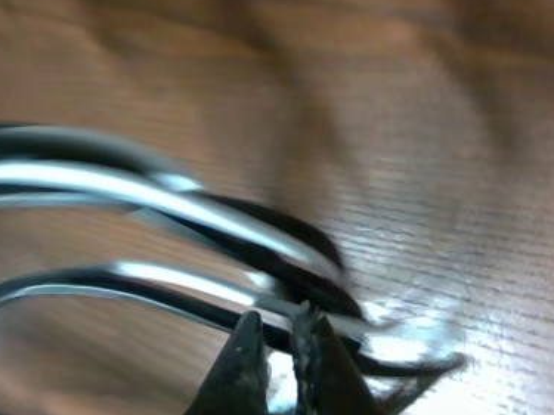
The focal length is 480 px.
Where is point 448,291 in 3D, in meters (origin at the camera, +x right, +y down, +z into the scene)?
(0.063, 0.031, 0.178)

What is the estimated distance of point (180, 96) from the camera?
22.0 centimetres

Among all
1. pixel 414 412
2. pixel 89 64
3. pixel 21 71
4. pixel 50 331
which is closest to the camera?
pixel 414 412

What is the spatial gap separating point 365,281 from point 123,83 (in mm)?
150

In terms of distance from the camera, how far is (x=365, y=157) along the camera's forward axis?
184 mm

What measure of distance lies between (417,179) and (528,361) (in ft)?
0.241

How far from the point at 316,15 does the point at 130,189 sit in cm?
12.5

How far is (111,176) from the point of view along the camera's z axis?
247mm

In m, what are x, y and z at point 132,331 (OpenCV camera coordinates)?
(-0.078, 0.067, 0.260)

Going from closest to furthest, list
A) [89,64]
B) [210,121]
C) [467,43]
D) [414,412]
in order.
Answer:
[467,43]
[414,412]
[210,121]
[89,64]

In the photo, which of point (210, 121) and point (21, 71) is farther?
point (21, 71)

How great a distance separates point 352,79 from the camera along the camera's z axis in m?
0.182

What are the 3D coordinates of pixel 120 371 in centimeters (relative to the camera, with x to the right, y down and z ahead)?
(-8.7, 9.1, 26.9)

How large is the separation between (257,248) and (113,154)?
3.71 inches

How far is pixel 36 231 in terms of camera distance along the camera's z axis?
0.283 m

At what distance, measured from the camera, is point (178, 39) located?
216 millimetres

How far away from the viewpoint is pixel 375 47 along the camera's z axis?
0.175 m

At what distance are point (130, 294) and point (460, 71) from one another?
19.2 centimetres

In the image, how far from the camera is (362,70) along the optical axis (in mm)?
179

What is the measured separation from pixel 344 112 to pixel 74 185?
0.520 feet

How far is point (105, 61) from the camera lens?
23.9cm

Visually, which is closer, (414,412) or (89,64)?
(414,412)

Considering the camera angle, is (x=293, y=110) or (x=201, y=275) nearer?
(x=293, y=110)
